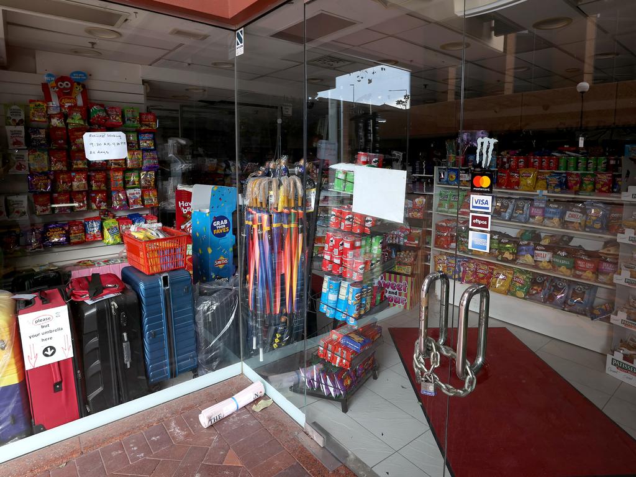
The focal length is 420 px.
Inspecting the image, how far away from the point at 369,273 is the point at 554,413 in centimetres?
108

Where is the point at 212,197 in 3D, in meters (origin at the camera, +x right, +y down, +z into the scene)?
(-0.91, -0.35, 3.56)

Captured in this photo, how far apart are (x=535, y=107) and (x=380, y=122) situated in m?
0.75

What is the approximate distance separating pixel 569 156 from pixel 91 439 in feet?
10.1

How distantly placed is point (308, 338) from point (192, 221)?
5.17 ft

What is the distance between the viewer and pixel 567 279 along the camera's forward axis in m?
1.63

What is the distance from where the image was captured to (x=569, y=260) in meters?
1.63

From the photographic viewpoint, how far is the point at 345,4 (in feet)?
7.47

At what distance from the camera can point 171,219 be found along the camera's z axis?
13.1 ft

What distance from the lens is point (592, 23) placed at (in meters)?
1.42

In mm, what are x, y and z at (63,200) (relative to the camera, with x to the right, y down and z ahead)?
(-2100, -309, 3424)

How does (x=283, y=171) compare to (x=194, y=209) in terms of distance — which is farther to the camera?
(x=194, y=209)

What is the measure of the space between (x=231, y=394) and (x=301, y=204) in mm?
1572

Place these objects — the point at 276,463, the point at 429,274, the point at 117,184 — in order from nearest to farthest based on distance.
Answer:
the point at 429,274 < the point at 276,463 < the point at 117,184

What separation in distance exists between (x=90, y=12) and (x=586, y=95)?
310cm

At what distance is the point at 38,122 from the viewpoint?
10.8ft

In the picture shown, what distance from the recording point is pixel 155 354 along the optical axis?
3.07 m

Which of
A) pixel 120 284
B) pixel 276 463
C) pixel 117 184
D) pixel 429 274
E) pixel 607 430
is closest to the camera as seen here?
pixel 607 430

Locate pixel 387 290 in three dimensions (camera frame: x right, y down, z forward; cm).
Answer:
(38, 29, 229)

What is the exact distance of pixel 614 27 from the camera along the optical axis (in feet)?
4.48

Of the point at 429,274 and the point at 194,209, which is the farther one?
the point at 194,209

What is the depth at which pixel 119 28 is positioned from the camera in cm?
317

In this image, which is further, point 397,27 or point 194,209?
point 194,209
